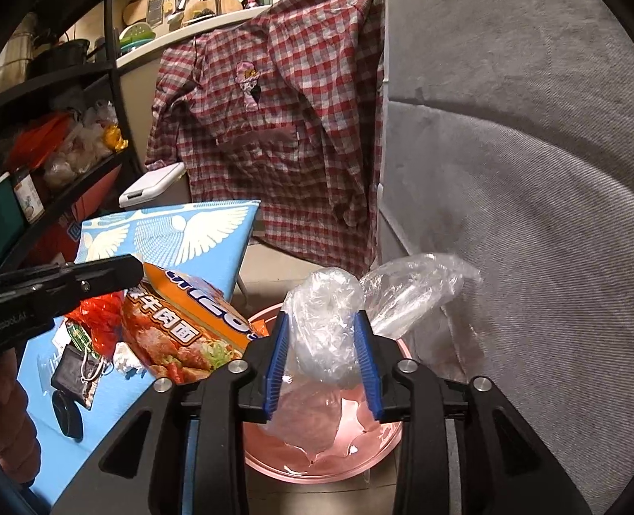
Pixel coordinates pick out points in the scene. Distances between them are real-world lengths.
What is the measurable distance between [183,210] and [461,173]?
51.5 centimetres

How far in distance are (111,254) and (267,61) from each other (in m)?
0.575

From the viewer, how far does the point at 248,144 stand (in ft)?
2.197

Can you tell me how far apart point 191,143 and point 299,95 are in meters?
0.461

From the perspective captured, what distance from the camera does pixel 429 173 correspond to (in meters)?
0.241

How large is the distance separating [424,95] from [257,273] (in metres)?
0.722

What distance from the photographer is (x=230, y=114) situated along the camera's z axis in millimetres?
638

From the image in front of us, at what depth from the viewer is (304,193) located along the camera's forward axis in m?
0.697

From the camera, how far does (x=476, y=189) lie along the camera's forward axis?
16.0 cm

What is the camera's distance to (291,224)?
2.618 ft

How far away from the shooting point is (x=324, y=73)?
1.256 ft

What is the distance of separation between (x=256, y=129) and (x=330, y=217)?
0.323 m

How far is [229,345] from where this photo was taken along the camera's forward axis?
5.51 inches

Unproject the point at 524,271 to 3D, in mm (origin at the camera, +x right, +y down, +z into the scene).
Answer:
(122, 8, 113)

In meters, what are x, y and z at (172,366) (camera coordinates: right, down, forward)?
(-0.083, 0.063, 0.120)

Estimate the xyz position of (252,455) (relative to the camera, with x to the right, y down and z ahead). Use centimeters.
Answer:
(-7.1, 21.7, 20.9)

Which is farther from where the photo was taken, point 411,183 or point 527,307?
point 411,183

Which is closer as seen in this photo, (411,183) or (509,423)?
(509,423)

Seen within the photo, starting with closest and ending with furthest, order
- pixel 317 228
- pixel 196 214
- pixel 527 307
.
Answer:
pixel 527 307 → pixel 196 214 → pixel 317 228

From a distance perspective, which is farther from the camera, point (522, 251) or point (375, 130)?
point (375, 130)

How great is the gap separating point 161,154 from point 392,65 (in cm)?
81.2

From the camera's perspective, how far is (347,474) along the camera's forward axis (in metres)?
0.181

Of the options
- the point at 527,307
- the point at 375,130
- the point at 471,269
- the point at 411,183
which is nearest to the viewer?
the point at 527,307
